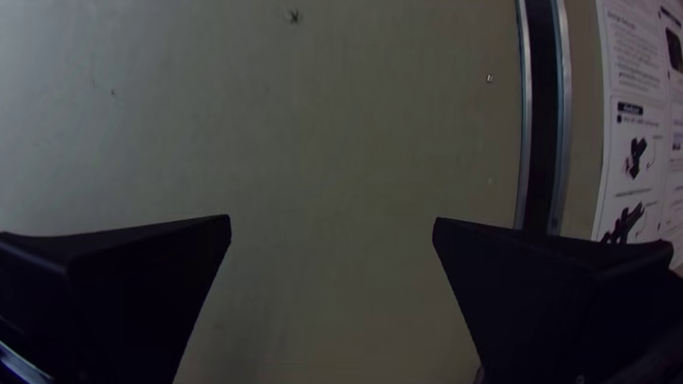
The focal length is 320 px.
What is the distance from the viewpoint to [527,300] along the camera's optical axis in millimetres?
62

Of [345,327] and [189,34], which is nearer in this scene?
[189,34]

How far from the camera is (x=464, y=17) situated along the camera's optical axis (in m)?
0.421

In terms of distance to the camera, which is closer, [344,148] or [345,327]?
[344,148]

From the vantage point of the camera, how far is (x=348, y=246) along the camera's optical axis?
0.469 m

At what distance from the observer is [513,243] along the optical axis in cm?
6.7

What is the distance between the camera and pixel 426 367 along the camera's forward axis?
1.748 feet

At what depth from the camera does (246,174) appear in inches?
17.15

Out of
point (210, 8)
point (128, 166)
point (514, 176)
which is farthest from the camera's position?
point (514, 176)

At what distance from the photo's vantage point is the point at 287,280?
47.1cm

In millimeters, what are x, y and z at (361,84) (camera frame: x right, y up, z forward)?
(28, 147, 427)

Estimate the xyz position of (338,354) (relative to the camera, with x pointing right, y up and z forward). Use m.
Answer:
(-0.003, -0.282, 0.505)

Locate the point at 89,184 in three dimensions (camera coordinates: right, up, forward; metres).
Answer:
(-0.411, -0.005, 0.411)

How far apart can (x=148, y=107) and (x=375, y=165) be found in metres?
0.345

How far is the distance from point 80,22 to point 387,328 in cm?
73.7

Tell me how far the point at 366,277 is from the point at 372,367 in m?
0.192

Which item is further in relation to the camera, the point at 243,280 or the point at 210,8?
the point at 243,280

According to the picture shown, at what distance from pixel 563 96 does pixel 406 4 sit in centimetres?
31.6

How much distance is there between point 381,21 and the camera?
1.351ft

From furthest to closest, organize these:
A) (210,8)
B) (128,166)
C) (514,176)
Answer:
(514,176)
(128,166)
(210,8)

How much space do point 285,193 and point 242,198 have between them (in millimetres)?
62

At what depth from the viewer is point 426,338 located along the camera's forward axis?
0.518 meters

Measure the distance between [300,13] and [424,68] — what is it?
0.646 feet
